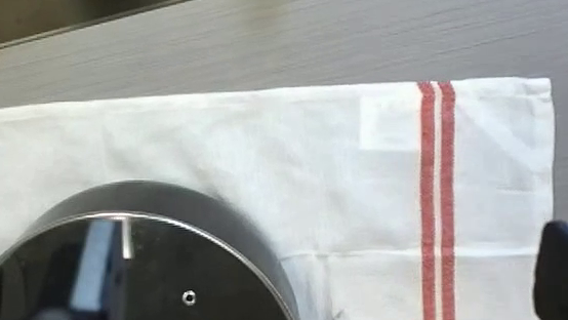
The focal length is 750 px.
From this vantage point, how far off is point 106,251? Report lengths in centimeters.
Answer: I'd estimate 13.8 cm.
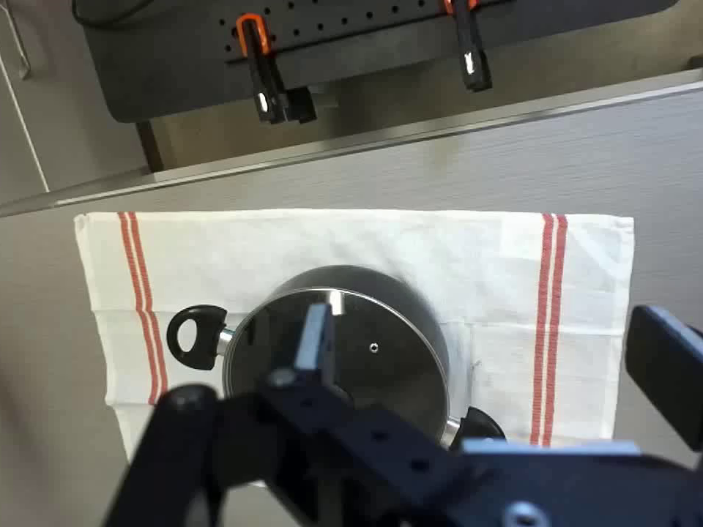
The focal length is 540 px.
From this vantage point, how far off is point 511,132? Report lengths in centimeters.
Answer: I'd estimate 54.9 cm.
